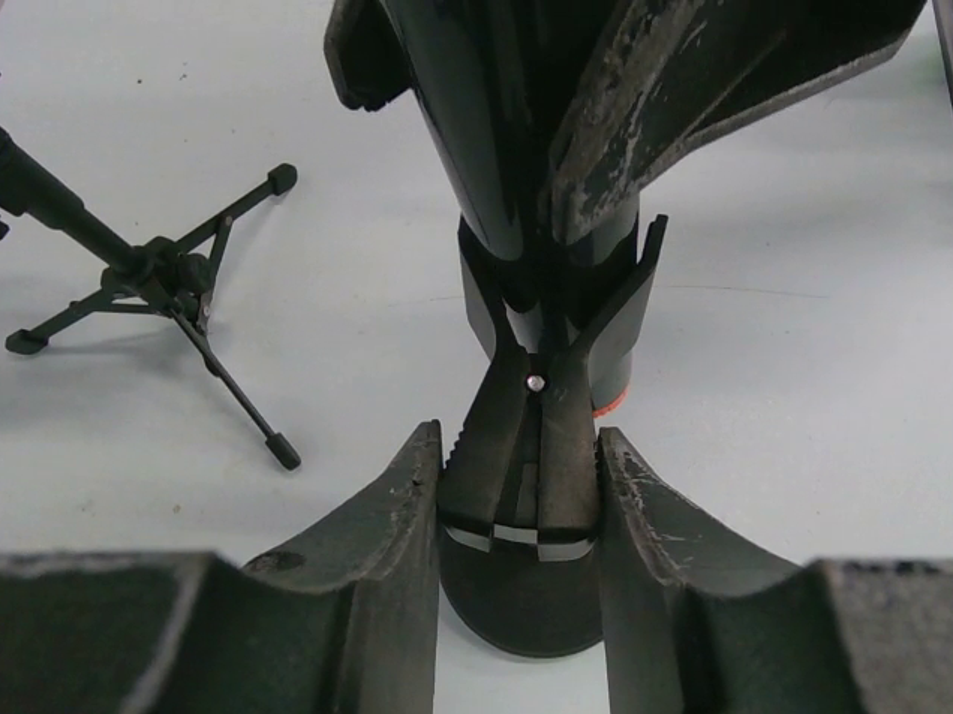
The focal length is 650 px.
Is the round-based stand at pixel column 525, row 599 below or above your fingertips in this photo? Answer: Below
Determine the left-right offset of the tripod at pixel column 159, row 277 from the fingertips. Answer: Left: 19.3 cm
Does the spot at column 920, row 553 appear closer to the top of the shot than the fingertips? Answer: No
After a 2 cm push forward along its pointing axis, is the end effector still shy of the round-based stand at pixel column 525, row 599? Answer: Yes
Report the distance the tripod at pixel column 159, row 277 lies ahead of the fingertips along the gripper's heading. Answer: 16.5 cm
